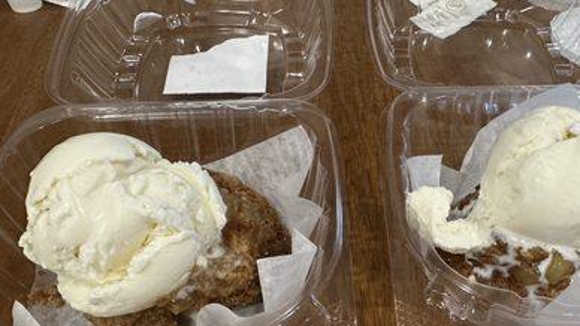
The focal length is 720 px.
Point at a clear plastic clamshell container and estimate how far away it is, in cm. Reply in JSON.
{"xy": [193, 21], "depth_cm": 42.0}
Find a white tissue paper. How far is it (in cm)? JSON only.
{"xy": [210, 322], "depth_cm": 25.2}
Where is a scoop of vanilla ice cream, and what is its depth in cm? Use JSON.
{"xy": [544, 187], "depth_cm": 27.4}
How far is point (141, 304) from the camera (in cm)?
25.8
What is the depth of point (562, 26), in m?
0.42
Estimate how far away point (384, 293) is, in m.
0.29
